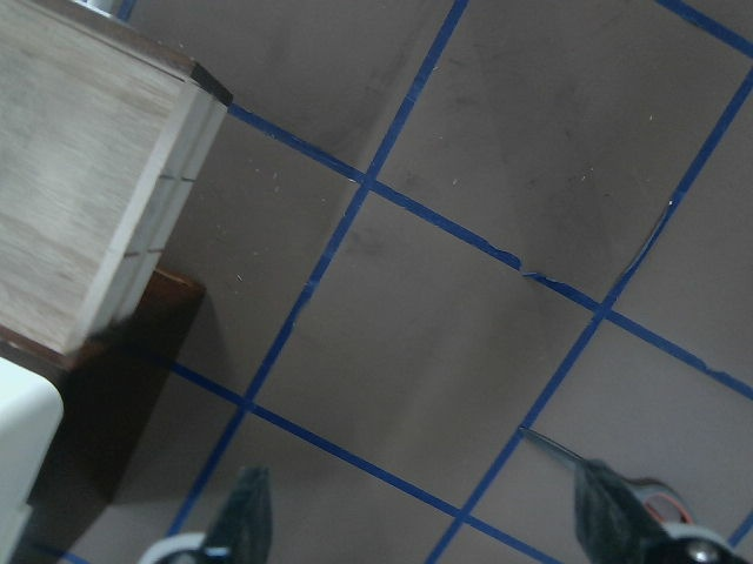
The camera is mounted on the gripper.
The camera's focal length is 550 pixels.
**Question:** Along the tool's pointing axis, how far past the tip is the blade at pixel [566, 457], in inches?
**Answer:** about 13.4 inches

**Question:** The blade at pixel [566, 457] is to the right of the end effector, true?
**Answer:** yes

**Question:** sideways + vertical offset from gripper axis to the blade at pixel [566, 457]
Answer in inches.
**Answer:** right: 6.3 inches, then down: 5.6 inches

